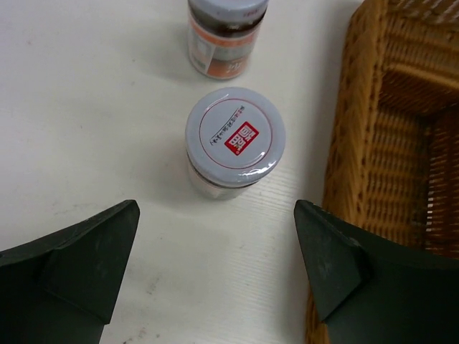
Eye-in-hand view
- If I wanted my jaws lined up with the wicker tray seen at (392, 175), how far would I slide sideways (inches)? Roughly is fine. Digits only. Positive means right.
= 7
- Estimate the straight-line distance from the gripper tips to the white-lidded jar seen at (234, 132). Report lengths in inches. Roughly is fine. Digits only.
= 2
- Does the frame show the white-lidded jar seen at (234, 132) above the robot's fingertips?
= yes
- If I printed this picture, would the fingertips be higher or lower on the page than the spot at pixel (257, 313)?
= higher
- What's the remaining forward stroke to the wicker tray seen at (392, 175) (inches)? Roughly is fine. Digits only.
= 3
